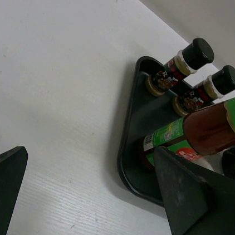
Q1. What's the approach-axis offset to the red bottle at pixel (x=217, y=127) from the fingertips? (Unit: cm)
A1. It's 5.2cm.

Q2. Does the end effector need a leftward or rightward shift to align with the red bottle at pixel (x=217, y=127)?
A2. The red bottle at pixel (x=217, y=127)? right.

